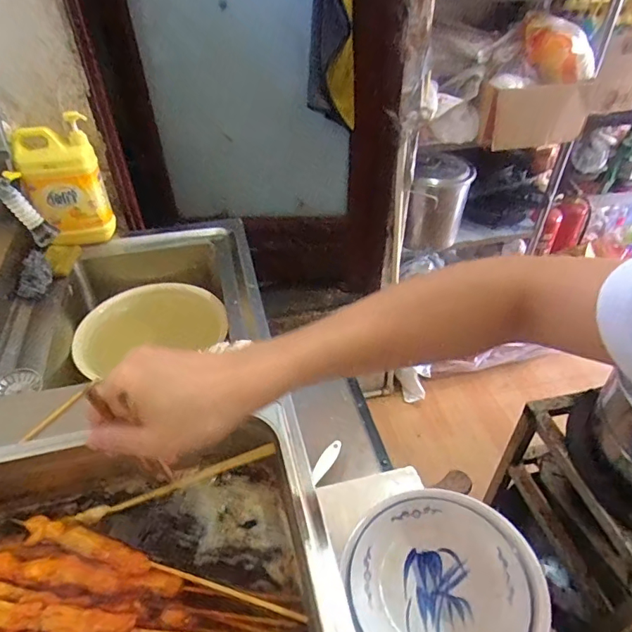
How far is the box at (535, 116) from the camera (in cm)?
138.5
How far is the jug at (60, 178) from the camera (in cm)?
100.0
